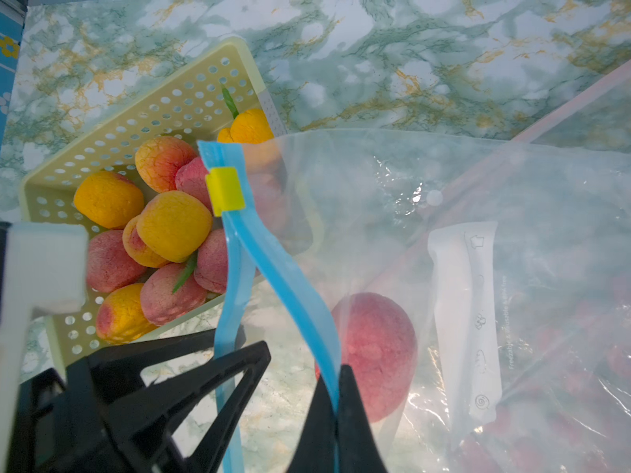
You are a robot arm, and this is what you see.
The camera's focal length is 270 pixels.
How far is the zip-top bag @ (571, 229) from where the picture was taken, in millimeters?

approx. 246 mm

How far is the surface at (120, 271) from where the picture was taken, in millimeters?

approx. 309 mm

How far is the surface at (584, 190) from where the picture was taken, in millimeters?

approx. 247 mm

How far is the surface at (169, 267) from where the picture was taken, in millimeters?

approx. 291 mm

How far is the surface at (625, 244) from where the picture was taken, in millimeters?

approx. 236 mm

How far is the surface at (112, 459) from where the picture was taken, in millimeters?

approx. 104 mm

